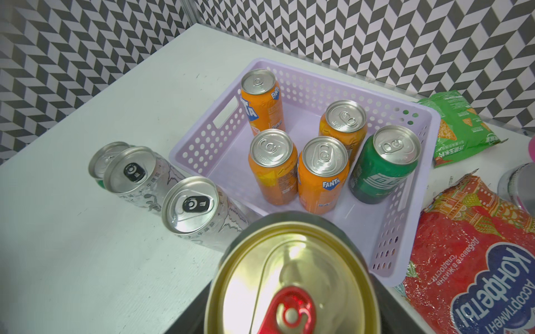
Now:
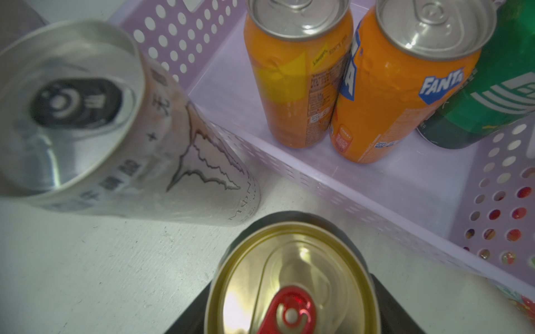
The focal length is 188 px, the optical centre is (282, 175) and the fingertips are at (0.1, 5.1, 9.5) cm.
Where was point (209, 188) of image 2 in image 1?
[231, 230]
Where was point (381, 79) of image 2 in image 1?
[307, 181]
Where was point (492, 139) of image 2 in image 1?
[392, 198]
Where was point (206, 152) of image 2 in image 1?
[231, 216]
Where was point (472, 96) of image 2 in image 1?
[364, 180]
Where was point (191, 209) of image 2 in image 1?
[222, 240]
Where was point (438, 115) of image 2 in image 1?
[357, 187]
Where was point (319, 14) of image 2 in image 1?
[279, 155]
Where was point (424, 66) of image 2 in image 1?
[321, 178]
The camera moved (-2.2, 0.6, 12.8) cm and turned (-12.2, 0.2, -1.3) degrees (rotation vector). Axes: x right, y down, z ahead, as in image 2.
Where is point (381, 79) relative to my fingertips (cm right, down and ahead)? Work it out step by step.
Match in image 1: (307, 181)
Lens distortion: small
With the camera's turn undone = (307, 181) rotated by (12.2, -0.2, 1.3) degrees = (307, 141)
Shift in x = 307 - 381 = -74 px
Pixels from centre = 307 - 282 = 25 px
Depth = (focal length * move right - pixels from centre * move ahead) / shift = (188 * (-2.2) - 25 * 12.8) / (-74) = (-413.6 - 320) / (-74) = -733.6 / (-74) = 9.9 cm
Right of the camera ~ 5.2 cm
Down from the camera ~ -4.8 cm
Offset = (right, down, depth) - fingertips = (5.2, -4.8, 9.9) - (0.1, 5.1, 9.5) = (5.1, -9.9, 0.4) cm
Is that point where the fingertips would close? no
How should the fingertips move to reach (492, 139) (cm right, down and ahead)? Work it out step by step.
Match in image 1: (392, 198)
Lens distortion: small
With the camera's turn undone = (392, 198) rotated by (12.2, -0.2, 1.3) degrees = (391, 160)
Shift in x = 391 - 492 = -101 px
Pixels from centre = 391 - 282 = 109 px
Depth = (focal length * move right - pixels from centre * move ahead) / shift = (188 * (-2.2) - 109 * 12.8) / (-101) = (-413.6 - 1395.2) / (-101) = -1808.8 / (-101) = 17.9 cm
Right of the camera ~ 20.1 cm
Down from the camera ~ -3.3 cm
Offset = (right, down, depth) - fingertips = (20.1, -3.3, 17.9) - (0.1, 5.1, 9.5) = (20.0, -8.4, 8.4) cm
Is that point where the fingertips would close? no
